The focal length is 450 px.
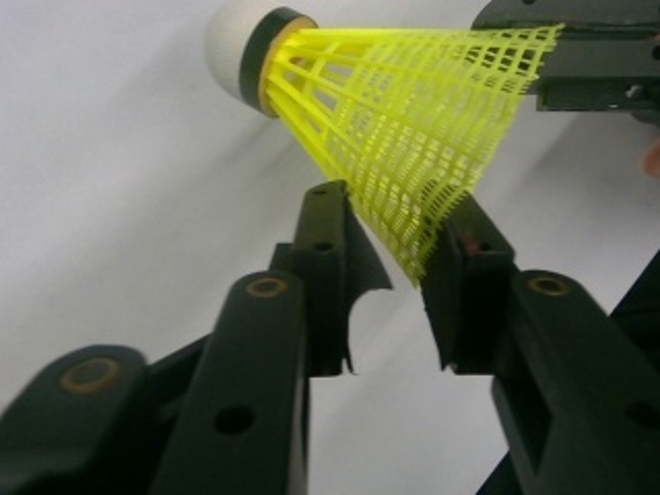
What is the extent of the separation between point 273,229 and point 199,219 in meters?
0.026

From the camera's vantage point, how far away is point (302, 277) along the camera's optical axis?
8.2cm

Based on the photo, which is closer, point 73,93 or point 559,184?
point 73,93

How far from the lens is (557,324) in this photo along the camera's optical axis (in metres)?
0.066

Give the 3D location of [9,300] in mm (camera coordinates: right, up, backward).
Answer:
(-105, -17, -154)

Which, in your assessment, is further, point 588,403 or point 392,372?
point 392,372

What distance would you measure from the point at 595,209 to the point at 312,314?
174 millimetres

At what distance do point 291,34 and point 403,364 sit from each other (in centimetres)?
13.1

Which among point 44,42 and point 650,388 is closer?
point 650,388

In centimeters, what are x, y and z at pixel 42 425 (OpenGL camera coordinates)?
(-3.2, -2.0, -5.2)

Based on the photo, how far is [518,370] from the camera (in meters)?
0.074

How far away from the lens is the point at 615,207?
201 mm

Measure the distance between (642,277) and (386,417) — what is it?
18.9cm

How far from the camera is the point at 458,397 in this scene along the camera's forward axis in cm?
19.4

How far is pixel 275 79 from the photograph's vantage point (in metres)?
0.127

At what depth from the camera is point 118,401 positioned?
0.055m

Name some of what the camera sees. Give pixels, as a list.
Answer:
- white cork (234,46)

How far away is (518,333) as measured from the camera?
72 mm
